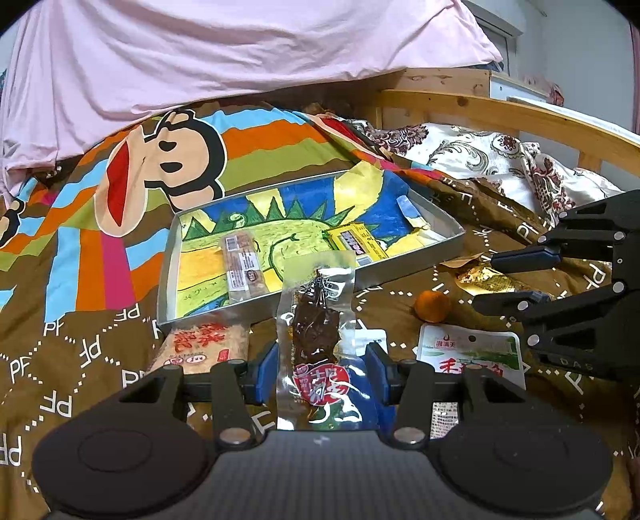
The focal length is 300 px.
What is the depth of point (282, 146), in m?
0.550
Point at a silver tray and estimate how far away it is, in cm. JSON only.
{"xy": [450, 242], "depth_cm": 30.9}
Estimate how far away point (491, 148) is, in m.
0.444
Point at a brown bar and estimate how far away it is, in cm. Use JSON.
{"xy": [242, 266], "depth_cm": 30.6}
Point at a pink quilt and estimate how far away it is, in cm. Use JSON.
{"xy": [240, 52], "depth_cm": 55.8}
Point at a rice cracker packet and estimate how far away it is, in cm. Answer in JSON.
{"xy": [204, 348], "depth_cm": 21.3}
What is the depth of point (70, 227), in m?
0.330
